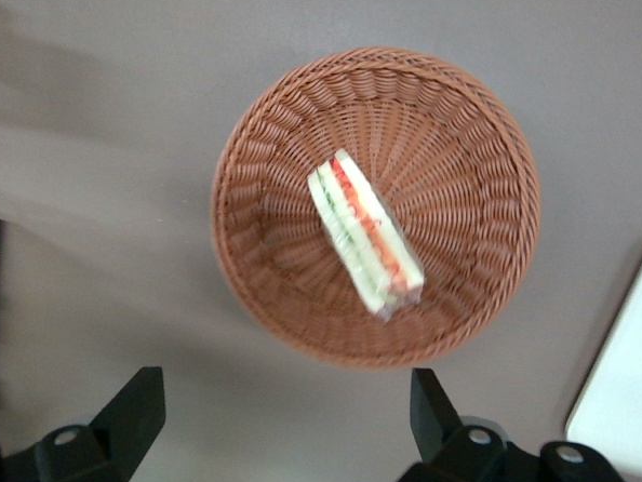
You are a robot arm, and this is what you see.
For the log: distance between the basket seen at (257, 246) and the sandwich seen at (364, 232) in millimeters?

133

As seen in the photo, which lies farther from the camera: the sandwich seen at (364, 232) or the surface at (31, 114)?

surface at (31, 114)

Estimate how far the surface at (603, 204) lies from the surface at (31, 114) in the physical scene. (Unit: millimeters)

584

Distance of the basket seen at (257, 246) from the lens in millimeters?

426

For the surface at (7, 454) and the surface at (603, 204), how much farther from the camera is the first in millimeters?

126

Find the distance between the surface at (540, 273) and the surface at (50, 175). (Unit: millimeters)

526

